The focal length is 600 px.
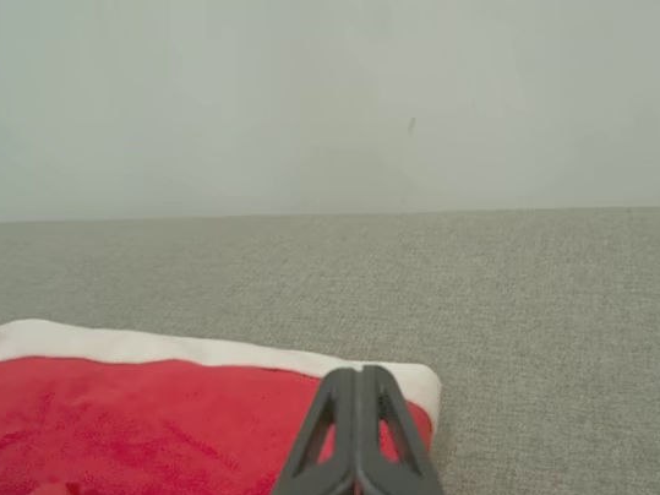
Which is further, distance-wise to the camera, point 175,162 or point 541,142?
point 175,162

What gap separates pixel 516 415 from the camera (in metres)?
0.20

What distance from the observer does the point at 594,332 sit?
9.32 inches

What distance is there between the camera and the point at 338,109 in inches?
21.62

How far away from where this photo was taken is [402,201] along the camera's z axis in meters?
0.56

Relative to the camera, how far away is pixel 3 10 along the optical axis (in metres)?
0.62

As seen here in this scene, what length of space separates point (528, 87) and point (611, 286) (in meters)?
0.26

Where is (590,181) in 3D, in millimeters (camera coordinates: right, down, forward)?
(214, -54, 496)

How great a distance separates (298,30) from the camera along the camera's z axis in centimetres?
53.1

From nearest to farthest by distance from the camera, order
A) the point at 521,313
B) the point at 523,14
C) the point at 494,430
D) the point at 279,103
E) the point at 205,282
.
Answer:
the point at 494,430, the point at 521,313, the point at 205,282, the point at 523,14, the point at 279,103

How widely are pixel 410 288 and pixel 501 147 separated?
0.842ft

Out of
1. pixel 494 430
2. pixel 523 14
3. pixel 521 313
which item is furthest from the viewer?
pixel 523 14

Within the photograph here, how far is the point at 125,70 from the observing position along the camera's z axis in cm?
60.6

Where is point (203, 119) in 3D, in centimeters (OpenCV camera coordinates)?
(-11.6, -11.6, 60.1)

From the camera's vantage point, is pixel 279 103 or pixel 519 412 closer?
pixel 519 412

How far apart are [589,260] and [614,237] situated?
0.106 feet

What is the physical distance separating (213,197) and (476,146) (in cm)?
27.1

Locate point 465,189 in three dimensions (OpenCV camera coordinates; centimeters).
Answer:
(11.9, -5.0, 53.9)

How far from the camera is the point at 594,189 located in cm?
49.8

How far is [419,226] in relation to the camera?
369 mm

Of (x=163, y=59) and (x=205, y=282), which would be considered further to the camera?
(x=163, y=59)

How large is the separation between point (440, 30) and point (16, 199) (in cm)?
52.1

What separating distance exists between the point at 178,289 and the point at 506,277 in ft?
0.61
